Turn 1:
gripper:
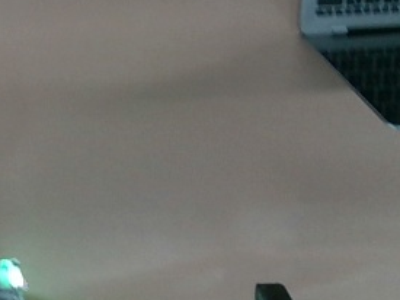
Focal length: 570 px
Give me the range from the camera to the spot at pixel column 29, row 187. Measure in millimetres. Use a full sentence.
Relative to the camera, the spot at pixel column 29, row 187 sits at a depth of 621mm.

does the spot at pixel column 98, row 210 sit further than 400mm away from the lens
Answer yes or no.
Yes

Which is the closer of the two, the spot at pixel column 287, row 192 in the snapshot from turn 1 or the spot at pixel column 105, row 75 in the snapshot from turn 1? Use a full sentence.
Between the spot at pixel column 287, row 192 in the snapshot from turn 1 and the spot at pixel column 105, row 75 in the snapshot from turn 1, the one closer to the camera is the spot at pixel column 105, row 75 in the snapshot from turn 1.

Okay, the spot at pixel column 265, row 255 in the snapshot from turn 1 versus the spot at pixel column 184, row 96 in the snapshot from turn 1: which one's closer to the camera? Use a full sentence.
Of the spot at pixel column 265, row 255 in the snapshot from turn 1 and the spot at pixel column 184, row 96 in the snapshot from turn 1, the shallower in depth is the spot at pixel column 184, row 96 in the snapshot from turn 1.

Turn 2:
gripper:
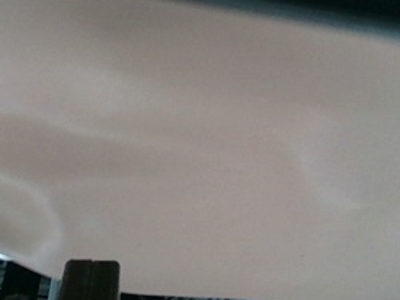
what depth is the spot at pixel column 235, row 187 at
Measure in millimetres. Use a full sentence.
The camera is separated from the spot at pixel column 235, row 187 by 533mm.

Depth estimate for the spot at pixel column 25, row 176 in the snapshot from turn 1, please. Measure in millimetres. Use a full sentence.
Measured from the camera, the spot at pixel column 25, row 176 in the snapshot from turn 1 is 614mm away.

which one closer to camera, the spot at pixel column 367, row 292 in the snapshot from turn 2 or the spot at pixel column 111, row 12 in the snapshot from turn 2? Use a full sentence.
Out of the spot at pixel column 367, row 292 in the snapshot from turn 2 and the spot at pixel column 111, row 12 in the snapshot from turn 2, closest to the camera is the spot at pixel column 111, row 12 in the snapshot from turn 2.

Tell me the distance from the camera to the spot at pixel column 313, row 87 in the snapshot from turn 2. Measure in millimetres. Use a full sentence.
Looking through the camera, the spot at pixel column 313, row 87 in the snapshot from turn 2 is about 441mm away.

